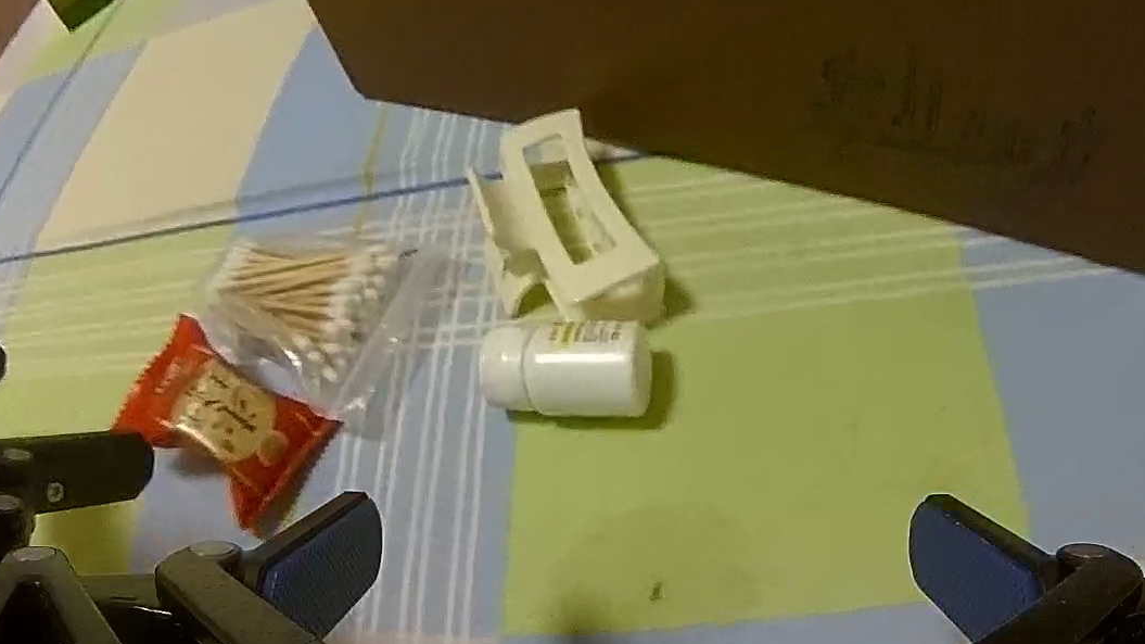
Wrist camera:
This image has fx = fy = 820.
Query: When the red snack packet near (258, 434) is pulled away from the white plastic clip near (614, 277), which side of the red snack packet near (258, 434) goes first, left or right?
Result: left
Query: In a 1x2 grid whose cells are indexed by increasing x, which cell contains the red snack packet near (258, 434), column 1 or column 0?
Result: column 0
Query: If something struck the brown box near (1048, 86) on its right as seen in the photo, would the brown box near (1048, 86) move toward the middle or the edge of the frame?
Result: the middle
